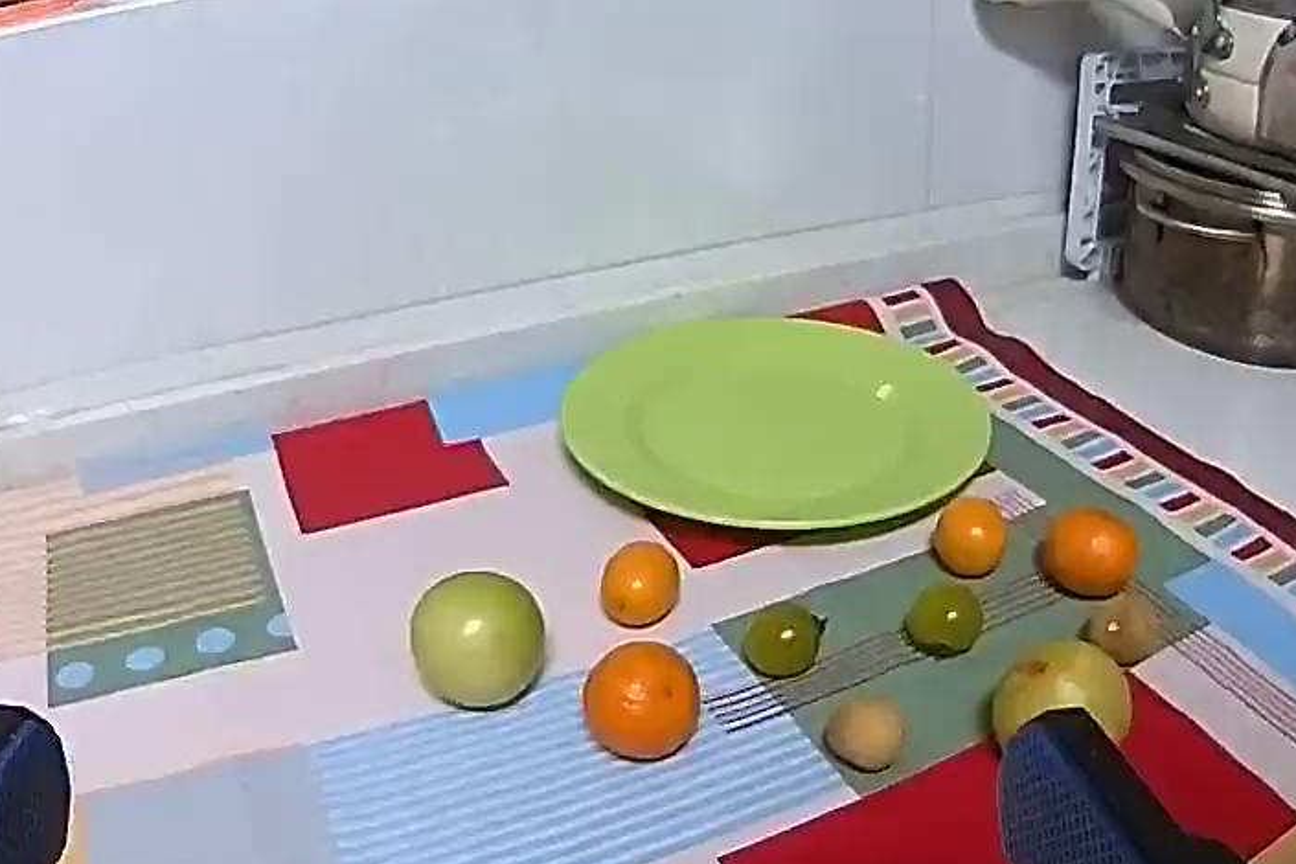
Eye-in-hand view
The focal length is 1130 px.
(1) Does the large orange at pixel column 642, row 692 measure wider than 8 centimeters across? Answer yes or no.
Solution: No.
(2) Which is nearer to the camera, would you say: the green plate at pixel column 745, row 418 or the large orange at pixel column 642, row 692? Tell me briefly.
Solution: The large orange is closer to the camera.
